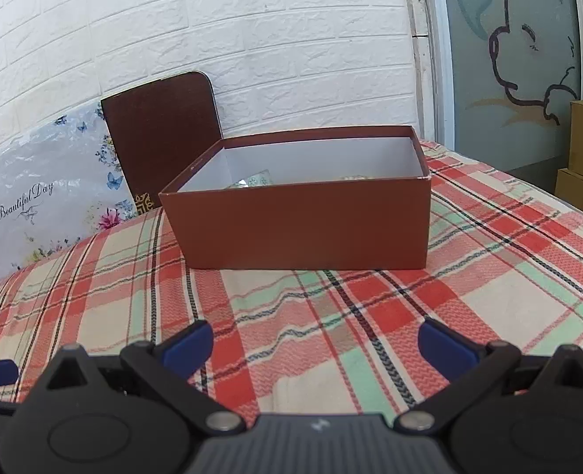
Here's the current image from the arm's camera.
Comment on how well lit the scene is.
The scene is brightly and fairly evenly lit.
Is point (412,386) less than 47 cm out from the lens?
yes
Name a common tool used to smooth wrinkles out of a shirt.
An iron
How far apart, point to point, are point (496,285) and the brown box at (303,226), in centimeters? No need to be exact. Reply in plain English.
They're about 19 cm apart.
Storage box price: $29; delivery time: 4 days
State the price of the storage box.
$29
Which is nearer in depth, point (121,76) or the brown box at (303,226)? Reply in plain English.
the brown box at (303,226)
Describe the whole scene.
A large brown open box with a pale interior sits on a table covered with a plaid cloth, with a white-painted brick wall behind it. A floral-patterned item and a dark brown panel are at the left, and a dark board or panel with a drawn outline is at the upper right. Black gripper parts with blue pads show along the bottom edge.
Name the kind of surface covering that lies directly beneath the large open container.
A plaid cloth
